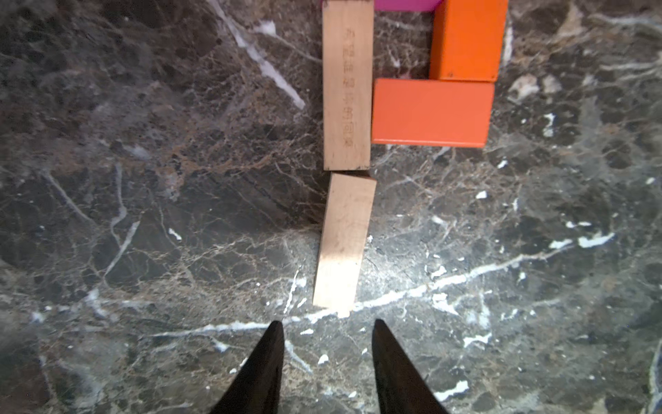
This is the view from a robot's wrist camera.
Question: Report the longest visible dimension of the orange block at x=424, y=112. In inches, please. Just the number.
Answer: 2.4

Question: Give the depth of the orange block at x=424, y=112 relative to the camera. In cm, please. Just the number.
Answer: 11.9

